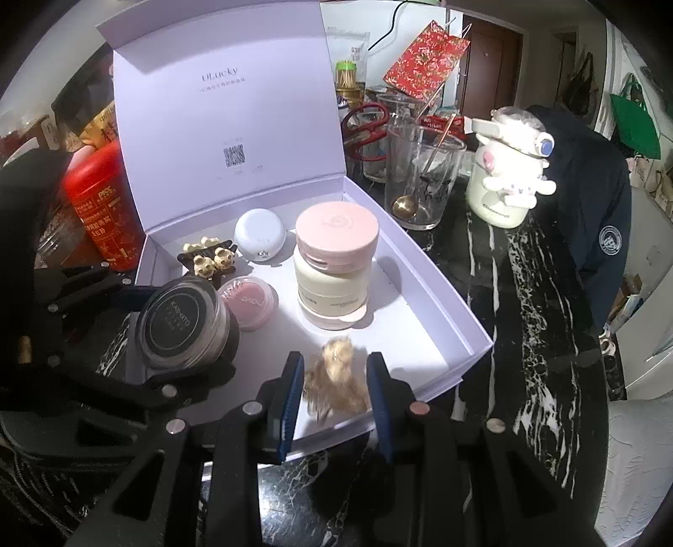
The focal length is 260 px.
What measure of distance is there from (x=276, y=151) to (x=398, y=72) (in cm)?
55.2

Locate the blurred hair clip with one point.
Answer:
[336,378]

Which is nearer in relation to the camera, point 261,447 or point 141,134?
point 261,447

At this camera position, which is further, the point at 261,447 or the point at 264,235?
the point at 264,235

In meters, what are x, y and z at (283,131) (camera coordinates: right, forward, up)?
(-0.049, 0.216, 0.156)

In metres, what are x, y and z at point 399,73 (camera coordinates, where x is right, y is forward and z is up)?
(0.173, 0.479, 0.570)

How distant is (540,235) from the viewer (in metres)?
0.299

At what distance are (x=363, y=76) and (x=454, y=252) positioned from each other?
50.6 cm

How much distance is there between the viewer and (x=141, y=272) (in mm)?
181

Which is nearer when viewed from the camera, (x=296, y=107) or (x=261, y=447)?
(x=261, y=447)

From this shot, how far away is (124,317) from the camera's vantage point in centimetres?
21.6

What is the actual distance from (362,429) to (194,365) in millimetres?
105

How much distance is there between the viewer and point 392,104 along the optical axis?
36.5 cm

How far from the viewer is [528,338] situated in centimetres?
19.5

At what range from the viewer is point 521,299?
8.85 inches

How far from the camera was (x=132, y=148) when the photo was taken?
16.2 centimetres

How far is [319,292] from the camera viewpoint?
0.557ft

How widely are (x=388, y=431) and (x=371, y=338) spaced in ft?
0.423
